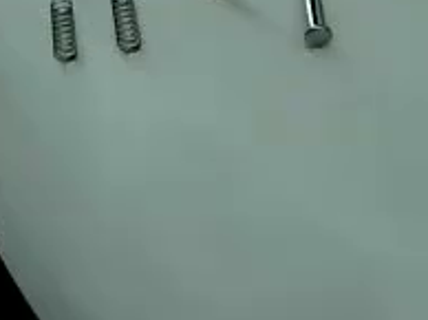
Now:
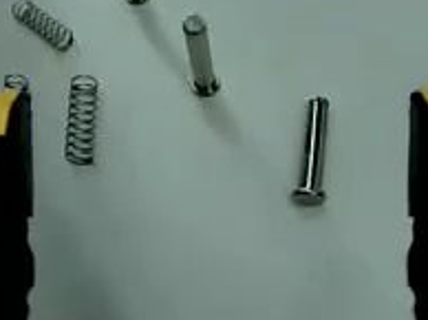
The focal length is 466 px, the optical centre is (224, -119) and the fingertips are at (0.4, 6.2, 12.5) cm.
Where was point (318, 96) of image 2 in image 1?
out of view
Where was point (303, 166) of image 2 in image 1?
[307, 17]
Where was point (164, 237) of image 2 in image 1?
[209, 89]
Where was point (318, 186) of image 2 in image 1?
[323, 25]
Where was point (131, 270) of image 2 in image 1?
[186, 121]
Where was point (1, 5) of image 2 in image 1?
out of view
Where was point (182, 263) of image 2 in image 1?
[227, 106]
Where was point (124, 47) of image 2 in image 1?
out of view
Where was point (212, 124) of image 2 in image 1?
[229, 7]
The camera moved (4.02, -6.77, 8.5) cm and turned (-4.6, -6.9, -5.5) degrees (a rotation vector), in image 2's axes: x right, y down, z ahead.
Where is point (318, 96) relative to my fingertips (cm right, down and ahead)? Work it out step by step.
Match in image 1: out of view, so can't triangulate
Estimated depth ≈ 23.5 cm
Right of the camera ≈ 5.2 cm
Down from the camera ≈ 11.9 cm
From the fingertips = (right, down, depth) − fingertips = (5.2, 11.9, 23.5) − (0.4, 6.2, 12.5) = (4.8, 5.7, 11.0) cm
Between the fingers? no
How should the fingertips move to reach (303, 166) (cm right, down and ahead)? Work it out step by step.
Match in image 1: (307, 17)
Lens distortion: too large to triangulate
Estimated depth ≈ 19.3 cm
Right of the camera ≈ 3.8 cm
Down from the camera ≈ 13.8 cm
From the fingertips = (right, down, depth) − fingertips = (3.8, 13.8, 19.3) − (0.4, 6.2, 12.5) = (3.4, 7.6, 6.8) cm
Between the fingers? no
